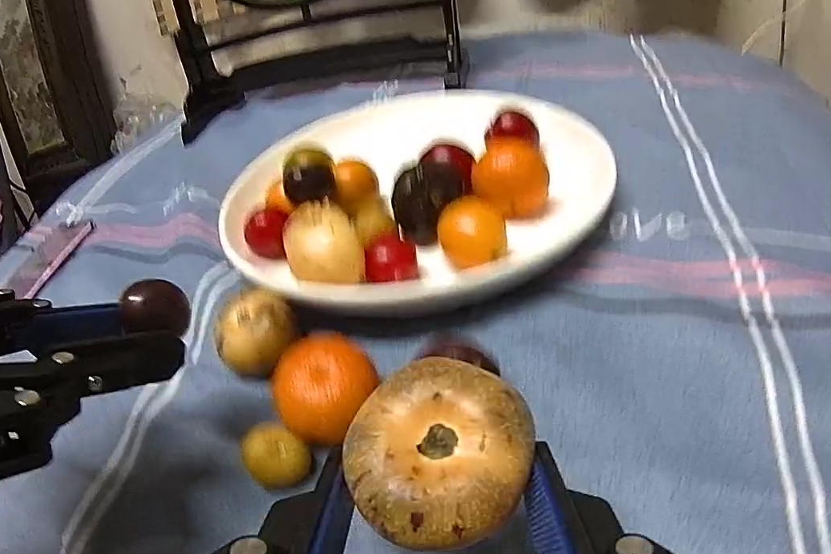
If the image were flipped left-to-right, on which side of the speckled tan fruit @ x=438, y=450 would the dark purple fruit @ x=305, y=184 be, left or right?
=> right
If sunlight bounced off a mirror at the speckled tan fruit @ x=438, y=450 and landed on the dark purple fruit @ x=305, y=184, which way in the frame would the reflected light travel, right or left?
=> left
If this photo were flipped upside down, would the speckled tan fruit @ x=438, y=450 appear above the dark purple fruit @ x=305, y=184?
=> yes
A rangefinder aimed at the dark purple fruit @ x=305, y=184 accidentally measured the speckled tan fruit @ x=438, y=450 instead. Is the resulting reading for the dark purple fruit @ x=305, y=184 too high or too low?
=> too low
